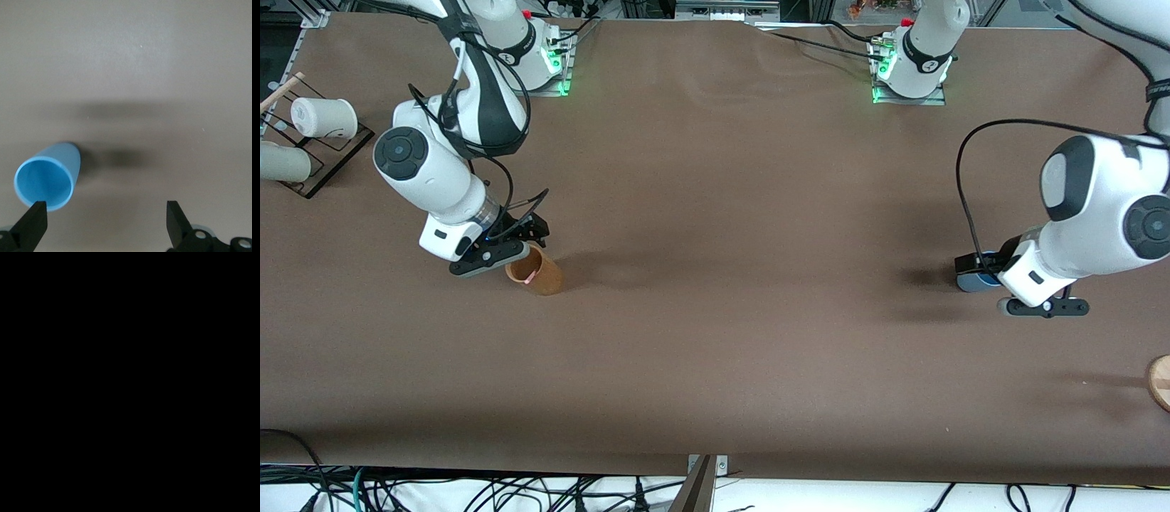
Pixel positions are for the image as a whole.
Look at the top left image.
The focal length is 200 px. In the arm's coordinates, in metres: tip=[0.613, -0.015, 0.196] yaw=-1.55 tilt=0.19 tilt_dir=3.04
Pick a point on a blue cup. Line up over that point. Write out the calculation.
Blue cup: at (45, 181)
Where the gripper would land: (116, 132)
Offset right in the picture ≈ -0.117 m
Offset up in the picture ≈ -0.069 m
Picture right, in the arm's axes = (cos(yaw), sin(yaw)) = (cos(-1.55), sin(-1.55)) = (0.021, -1.000)
Picture up, in the arm's axes = (-sin(yaw), cos(yaw)) = (1.000, 0.021)
Move = offset right × picture right + offset up × picture up = -0.117 × (0.021, -1.000) + (-0.069) × (1.000, 0.021) = (-0.071, 0.116) m
New position = tip + move = (0.613, -0.015) + (-0.071, 0.116) = (0.542, 0.101) m
Distance to move = √((-0.071)² + 0.116²) = 0.136 m
Lined up before moving (within 0.02 m)? 0.136 ≥ 0.02, so no
